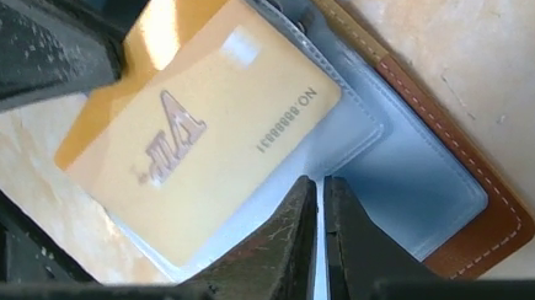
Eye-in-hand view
Measure the width of the gold card from the image. Use inches. Reply in plain English.

The estimated width of the gold card is 2 inches.

Measure the straight-line distance from the gold card at (182, 134) to the brown wallet at (495, 235). Use inches. Reply in plain English.

The distance separating the gold card at (182, 134) and the brown wallet at (495, 235) is roughly 4 inches.

hey which is further back, the gold card or the brown wallet
Reply in plain English.

Between the gold card and the brown wallet, the object deeper in the scene is the gold card.

